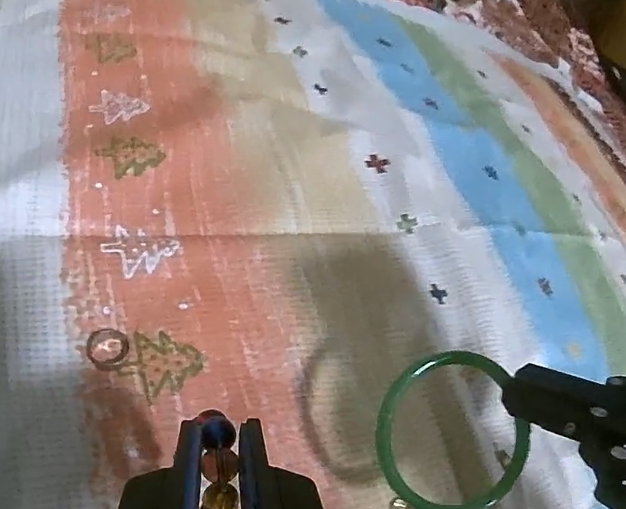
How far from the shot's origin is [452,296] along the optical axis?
33.3cm

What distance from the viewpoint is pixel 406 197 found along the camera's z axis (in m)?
0.374

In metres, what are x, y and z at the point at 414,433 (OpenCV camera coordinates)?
(0.059, 0.097, 0.257)

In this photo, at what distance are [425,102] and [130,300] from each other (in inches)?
15.64

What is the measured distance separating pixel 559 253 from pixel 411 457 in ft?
0.966

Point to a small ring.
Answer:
(107,348)

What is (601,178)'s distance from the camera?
0.659m

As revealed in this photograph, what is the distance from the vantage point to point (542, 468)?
0.276m

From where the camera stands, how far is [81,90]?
31.3 centimetres

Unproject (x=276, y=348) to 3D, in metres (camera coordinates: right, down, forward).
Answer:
(-0.019, 0.049, 0.253)

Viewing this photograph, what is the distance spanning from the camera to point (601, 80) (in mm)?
981

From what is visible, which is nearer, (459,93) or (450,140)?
(450,140)

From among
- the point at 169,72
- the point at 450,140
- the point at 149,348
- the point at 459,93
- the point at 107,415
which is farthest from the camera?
the point at 459,93

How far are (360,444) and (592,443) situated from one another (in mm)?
123

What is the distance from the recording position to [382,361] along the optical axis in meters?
0.278

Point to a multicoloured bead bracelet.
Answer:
[216, 481]

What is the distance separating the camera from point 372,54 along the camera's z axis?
527 millimetres

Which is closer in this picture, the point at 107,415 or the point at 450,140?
the point at 107,415

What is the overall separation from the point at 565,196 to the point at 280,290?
0.425 metres
